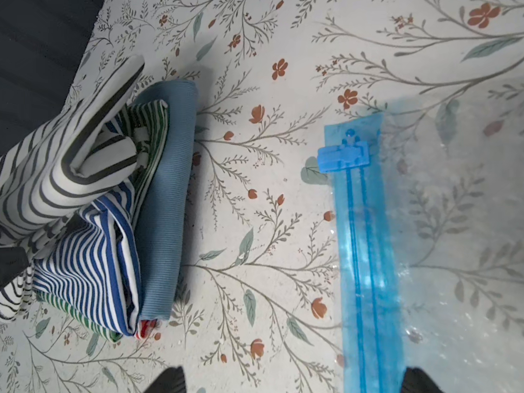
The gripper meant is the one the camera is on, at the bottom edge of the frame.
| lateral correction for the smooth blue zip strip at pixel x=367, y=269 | right |
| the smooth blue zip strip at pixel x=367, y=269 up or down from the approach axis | down |
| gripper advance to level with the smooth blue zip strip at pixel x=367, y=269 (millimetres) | 84 |
